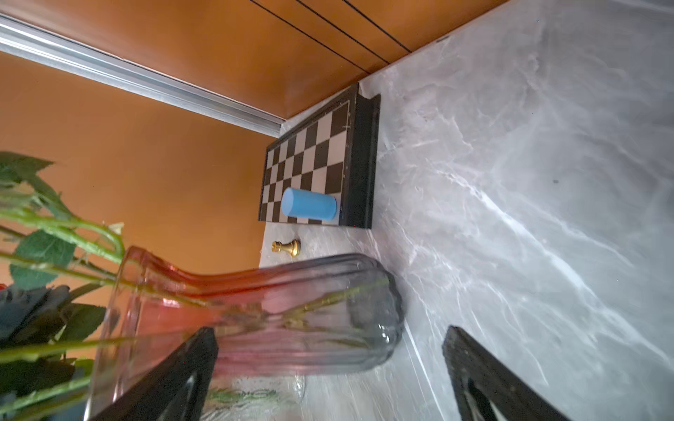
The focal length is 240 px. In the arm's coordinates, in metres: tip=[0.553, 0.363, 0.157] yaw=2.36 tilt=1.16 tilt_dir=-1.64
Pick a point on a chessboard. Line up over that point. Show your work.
Chessboard: pixel (321, 158)
Spot straight below the gripper: (490, 317)
Offset right in the image ≈ -0.161 m
Offset up in the image ≈ 0.172 m
Image right, in the arm's axes = (cos(yaw), sin(yaw)) = (cos(2.36), sin(2.36)) = (-0.710, 0.704)
Image up, in the arm's axes = (-sin(yaw), cos(yaw)) = (-0.704, -0.710)
Move = offset right · image right + offset up · image up = -0.161 · (-0.710, 0.704) + 0.172 · (-0.704, -0.710) = (-0.007, -0.235) m
Goal = tip + move = (0.553, 0.363) + (-0.007, -0.235) = (0.546, 0.128) m
Distance to move = √((-0.007)² + (-0.235)²) = 0.235 m
Lined up already (within 0.02 m)? 0.235 ≥ 0.02, so no
